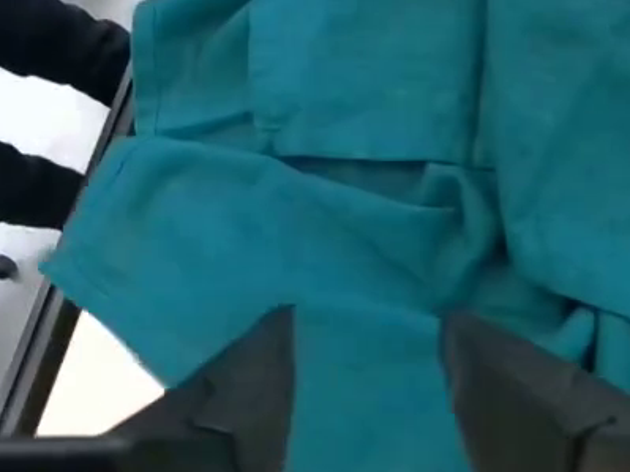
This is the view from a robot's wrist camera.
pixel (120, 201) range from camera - 23.2 cm
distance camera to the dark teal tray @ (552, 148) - no dark teal tray in this image
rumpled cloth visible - yes
